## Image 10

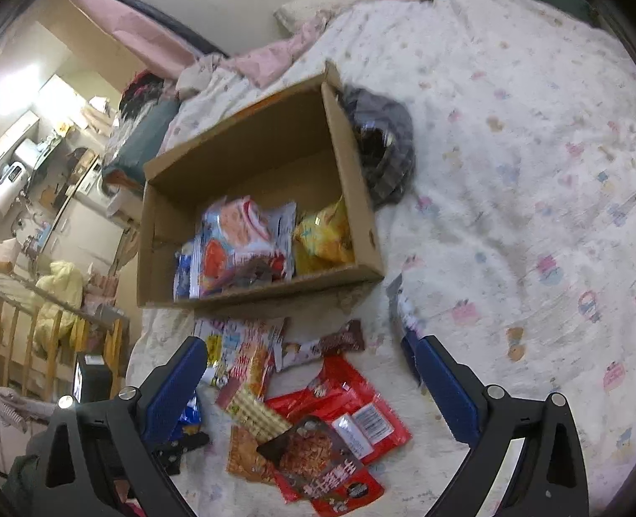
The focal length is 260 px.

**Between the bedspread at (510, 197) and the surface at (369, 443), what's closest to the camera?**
the surface at (369, 443)

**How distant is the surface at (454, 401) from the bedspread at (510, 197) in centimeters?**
21.7cm

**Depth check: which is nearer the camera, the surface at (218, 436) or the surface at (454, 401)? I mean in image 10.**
the surface at (454, 401)

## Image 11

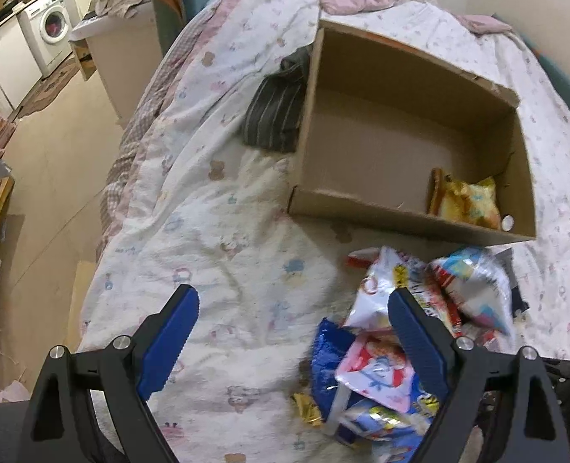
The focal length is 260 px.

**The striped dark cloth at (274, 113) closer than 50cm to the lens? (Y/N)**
Y

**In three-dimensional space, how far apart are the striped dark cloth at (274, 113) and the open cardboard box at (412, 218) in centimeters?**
19.7cm

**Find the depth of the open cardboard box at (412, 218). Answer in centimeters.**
19.1cm

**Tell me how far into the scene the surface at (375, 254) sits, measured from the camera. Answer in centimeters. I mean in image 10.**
20.9cm

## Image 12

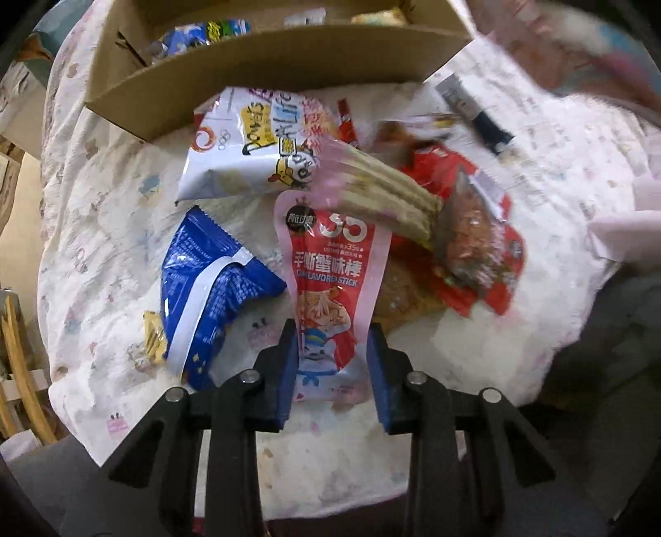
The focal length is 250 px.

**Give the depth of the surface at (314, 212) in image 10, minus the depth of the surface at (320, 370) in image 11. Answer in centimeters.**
11.8cm

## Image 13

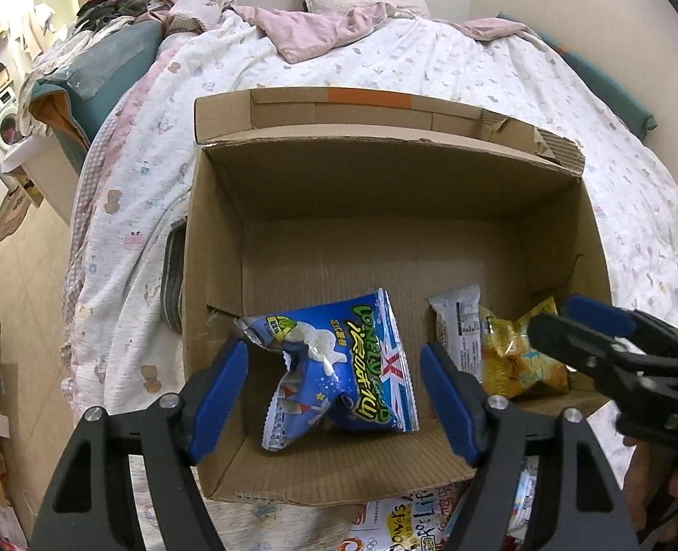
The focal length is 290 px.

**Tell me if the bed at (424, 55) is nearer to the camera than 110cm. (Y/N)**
Y

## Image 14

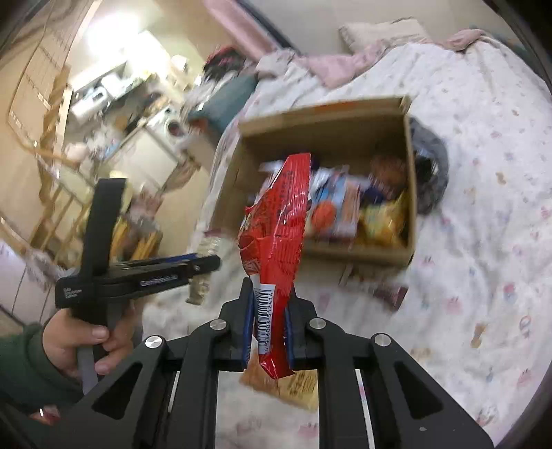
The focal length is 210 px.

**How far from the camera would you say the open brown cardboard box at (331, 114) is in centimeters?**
25.8cm

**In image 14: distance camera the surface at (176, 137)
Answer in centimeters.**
252.3cm

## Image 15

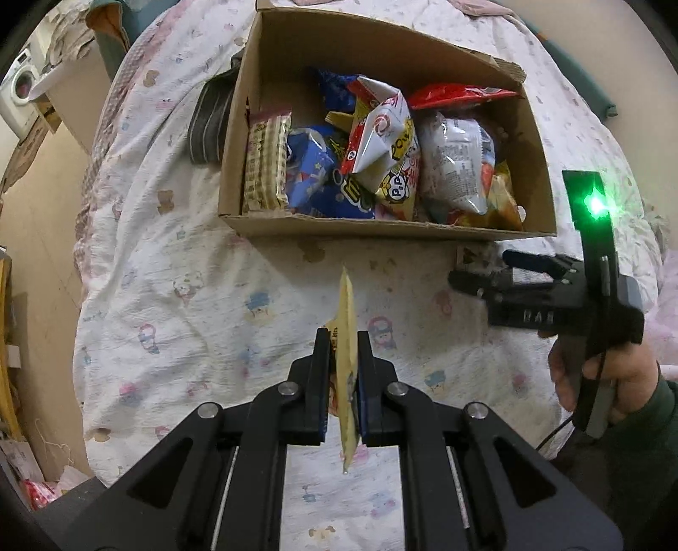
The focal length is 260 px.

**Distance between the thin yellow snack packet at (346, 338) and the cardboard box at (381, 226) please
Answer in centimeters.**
8.5cm

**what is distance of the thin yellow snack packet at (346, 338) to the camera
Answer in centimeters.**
9.5cm

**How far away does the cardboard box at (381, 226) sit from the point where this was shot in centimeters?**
15.7cm

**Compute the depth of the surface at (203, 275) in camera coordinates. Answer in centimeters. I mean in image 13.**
13.4cm

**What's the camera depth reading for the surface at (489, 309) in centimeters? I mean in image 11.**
16.5cm

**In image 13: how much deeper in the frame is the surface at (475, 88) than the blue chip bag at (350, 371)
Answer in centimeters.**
29.4cm

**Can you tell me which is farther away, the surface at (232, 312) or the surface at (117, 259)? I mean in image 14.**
the surface at (117, 259)

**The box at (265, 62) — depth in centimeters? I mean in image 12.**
12.4cm

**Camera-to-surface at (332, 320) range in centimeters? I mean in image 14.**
23.6cm

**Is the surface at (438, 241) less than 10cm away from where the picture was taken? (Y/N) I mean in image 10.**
N

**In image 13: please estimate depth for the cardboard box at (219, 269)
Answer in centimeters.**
16.1cm

